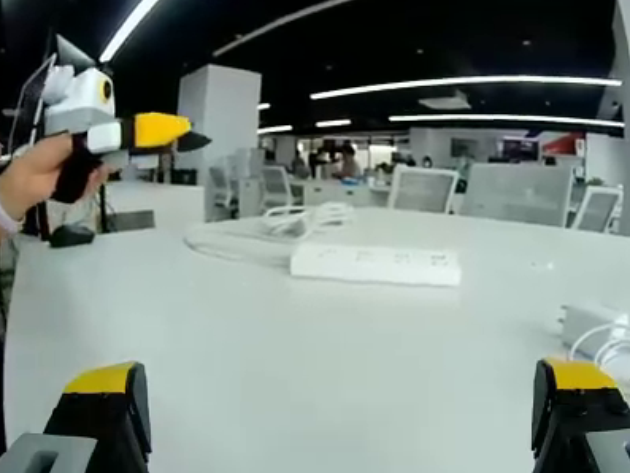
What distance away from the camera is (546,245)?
1.934 ft

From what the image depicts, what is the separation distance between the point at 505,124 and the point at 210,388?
5.598 metres

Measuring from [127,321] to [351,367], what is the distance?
0.650ft

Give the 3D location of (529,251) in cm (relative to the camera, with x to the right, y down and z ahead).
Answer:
(40.4, 3.3, 54.4)

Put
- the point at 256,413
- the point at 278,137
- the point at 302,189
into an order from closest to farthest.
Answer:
the point at 256,413, the point at 302,189, the point at 278,137

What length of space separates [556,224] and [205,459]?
3.797 feet

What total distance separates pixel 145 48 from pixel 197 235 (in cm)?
497.3

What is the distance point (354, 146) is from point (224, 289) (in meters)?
4.956

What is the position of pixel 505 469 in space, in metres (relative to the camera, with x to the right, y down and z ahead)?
(0.087, 0.113, 0.111)

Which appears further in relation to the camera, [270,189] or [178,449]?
[270,189]

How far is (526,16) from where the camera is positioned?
2.372 metres

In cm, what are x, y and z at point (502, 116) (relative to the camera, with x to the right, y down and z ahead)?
(294.2, -189.0, 446.9)

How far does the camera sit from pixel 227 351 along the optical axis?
0.233 metres

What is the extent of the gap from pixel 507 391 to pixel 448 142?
5432 millimetres

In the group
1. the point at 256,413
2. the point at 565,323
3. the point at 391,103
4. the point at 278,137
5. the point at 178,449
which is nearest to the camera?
the point at 178,449

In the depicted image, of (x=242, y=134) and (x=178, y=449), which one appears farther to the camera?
(x=242, y=134)

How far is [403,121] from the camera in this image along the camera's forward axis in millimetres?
5003

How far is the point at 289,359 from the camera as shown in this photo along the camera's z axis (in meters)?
0.227

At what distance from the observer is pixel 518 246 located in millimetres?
585

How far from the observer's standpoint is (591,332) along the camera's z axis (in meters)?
0.157

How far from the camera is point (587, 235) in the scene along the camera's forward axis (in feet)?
2.283

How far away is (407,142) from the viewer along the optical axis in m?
5.084

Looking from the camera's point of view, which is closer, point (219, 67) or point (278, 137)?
point (219, 67)
